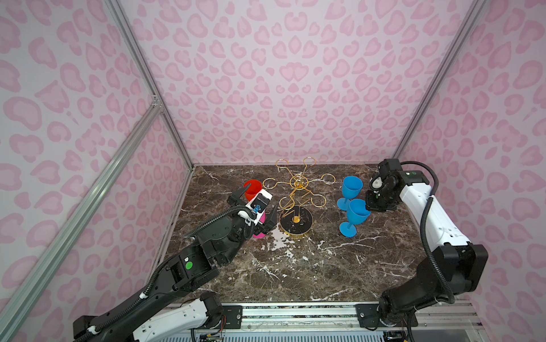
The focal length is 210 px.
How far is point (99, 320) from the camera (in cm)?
41.1
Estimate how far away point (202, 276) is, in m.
0.436
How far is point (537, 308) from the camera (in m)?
0.579
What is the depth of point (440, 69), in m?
0.856
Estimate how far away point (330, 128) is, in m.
1.092
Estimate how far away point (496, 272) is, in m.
0.688
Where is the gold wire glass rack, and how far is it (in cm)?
(295, 219), 96.7 cm
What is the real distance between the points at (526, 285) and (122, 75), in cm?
143.5
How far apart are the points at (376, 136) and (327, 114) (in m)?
0.310
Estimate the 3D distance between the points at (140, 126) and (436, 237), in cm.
100.4
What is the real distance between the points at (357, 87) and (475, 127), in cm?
45.6
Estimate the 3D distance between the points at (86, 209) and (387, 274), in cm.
103.0
